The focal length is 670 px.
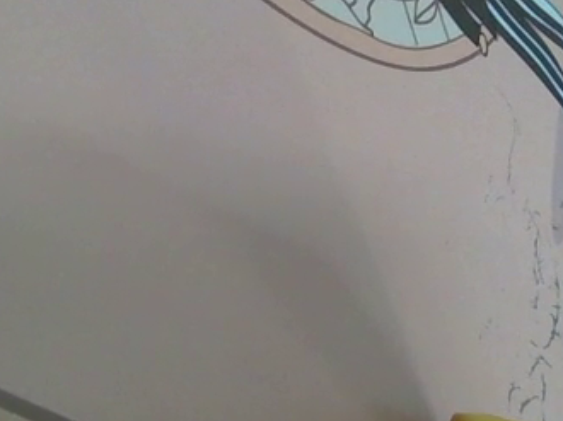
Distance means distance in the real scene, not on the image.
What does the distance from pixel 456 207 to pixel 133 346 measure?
0.191ft

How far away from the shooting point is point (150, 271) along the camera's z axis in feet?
0.232

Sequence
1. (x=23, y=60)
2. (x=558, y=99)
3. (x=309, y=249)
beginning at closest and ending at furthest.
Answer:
(x=23, y=60) → (x=309, y=249) → (x=558, y=99)

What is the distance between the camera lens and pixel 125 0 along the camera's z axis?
0.073m

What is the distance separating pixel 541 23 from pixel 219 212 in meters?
0.088

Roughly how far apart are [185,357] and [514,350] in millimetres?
60

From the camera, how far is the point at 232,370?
75mm

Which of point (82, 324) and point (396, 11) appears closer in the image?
point (82, 324)

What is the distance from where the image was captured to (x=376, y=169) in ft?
0.313

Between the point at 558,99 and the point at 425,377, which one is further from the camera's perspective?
the point at 558,99

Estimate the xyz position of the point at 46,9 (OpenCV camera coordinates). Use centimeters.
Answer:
(-2.4, -2.1, 6.7)

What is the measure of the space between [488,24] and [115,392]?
0.300ft

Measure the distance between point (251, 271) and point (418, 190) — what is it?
3.4 centimetres

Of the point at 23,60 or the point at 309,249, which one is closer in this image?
the point at 23,60

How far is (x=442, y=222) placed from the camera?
4.05 inches

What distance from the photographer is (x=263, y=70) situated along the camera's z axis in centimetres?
8.5

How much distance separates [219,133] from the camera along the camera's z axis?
0.258ft

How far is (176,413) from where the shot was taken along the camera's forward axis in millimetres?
70

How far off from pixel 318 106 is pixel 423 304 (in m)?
0.032

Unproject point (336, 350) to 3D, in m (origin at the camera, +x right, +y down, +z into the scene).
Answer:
(0.007, 0.018, 0.085)

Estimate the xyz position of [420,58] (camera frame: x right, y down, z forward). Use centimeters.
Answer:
(2.1, -2.4, 10.6)

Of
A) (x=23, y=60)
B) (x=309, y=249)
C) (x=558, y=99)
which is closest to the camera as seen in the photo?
(x=23, y=60)

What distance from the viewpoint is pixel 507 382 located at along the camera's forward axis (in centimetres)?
10.7
